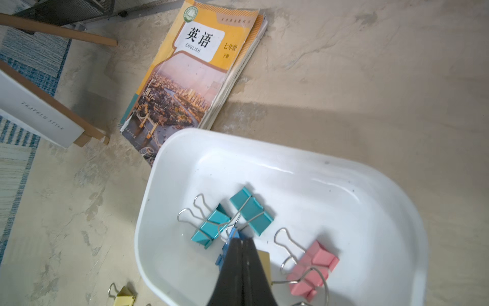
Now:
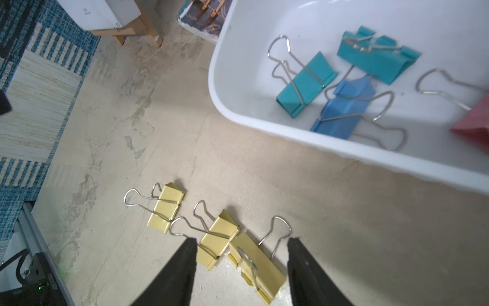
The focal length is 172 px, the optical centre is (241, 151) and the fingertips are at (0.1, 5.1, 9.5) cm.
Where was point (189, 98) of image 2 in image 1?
[135, 206]
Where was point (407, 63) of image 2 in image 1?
[269, 221]
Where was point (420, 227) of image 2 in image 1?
out of view
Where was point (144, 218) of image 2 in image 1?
out of view
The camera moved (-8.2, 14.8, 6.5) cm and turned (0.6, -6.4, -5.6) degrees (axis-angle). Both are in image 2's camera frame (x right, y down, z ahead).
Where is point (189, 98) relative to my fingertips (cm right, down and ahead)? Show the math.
Same point in image 1: (135, 206)
Lens distortion: small, but non-square pixels can throw off triangulation
Depth ≈ 25.3 cm
Right of the camera ≈ -7.7 cm
Down from the camera ≈ -7.3 cm
From the fingertips = (right, down, depth) - fingertips = (-7.7, -7.3, 25.3) - (0.1, 5.1, 9.5) = (-7.8, -12.4, 15.8) cm
Would the fingertips close on that exact spot? no
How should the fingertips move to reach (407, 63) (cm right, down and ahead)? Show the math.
Same point in image 1: (269, 221)
Lens distortion: small, but non-square pixels can throw off triangulation
Depth ≈ 12.5 cm
Right of the camera ≈ 12.1 cm
Down from the camera ≈ -6.0 cm
From the fingertips = (right, down, depth) - fingertips = (12.1, -6.0, 12.5) - (0.1, 5.1, 9.5) = (12.0, -11.1, 3.0) cm
Would the fingertips close on that exact spot? no
